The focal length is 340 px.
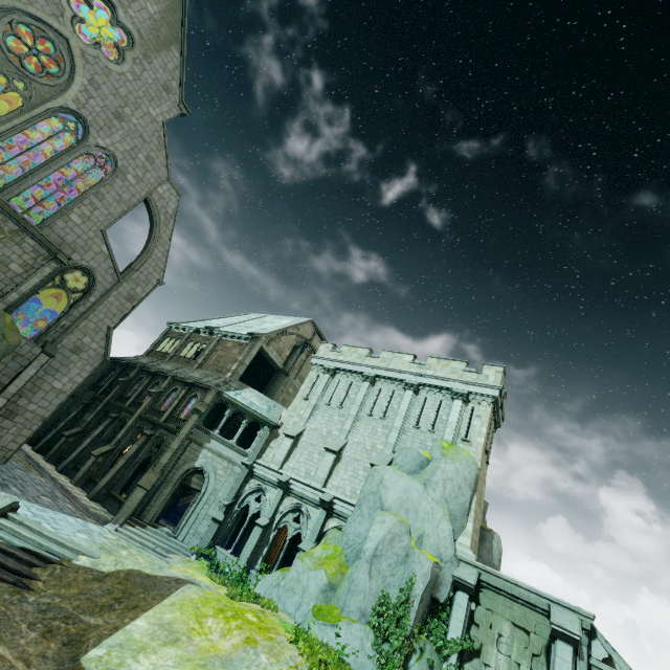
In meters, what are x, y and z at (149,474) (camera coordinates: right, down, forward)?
(-11.15, 8.38, 20.09)

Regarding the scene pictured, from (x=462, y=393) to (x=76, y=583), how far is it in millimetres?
19179

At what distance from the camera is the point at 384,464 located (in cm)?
1884

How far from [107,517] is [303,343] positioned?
1874 cm

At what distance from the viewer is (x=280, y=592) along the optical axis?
15.5 meters

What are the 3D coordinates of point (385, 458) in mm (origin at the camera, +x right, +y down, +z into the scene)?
(2939, 7120, 19391)

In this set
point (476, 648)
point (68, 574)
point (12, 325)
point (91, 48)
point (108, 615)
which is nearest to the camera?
point (108, 615)

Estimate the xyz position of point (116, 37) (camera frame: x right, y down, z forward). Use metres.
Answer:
(-16.27, -22.20, 24.97)

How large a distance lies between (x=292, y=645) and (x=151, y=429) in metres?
17.0

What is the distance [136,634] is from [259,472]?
12270mm

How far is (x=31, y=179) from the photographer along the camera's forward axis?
18672mm

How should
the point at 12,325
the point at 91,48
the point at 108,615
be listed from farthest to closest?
the point at 91,48 > the point at 12,325 > the point at 108,615

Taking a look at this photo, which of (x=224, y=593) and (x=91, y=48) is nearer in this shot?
(x=224, y=593)

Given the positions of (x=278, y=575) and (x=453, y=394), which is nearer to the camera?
(x=278, y=575)

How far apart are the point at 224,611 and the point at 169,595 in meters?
2.04

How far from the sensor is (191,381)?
24.8 meters

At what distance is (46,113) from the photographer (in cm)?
1894

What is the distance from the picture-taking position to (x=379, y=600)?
43.0ft

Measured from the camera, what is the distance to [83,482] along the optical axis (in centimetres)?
2189

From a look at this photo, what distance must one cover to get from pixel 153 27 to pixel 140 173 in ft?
32.8

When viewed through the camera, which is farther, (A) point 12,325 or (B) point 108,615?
(A) point 12,325

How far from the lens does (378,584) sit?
1349cm

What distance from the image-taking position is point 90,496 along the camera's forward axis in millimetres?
20188
